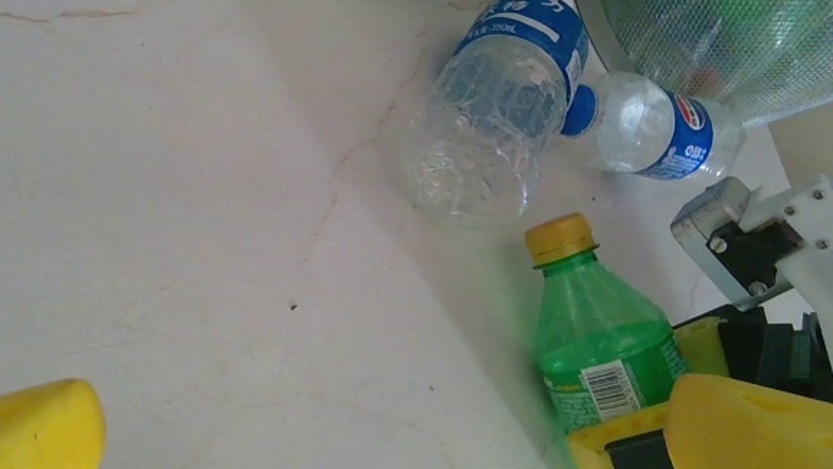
### If this photo were flipped vertically, top to bottom, would the green bottle at (607, 356) be on the left or right side of the blue-capped bottle at (482, 128)?
Right

### Which is horizontally closer to the left edge of the image, the green bottle at (607, 356) or the blue-capped bottle at (482, 128)?
The blue-capped bottle

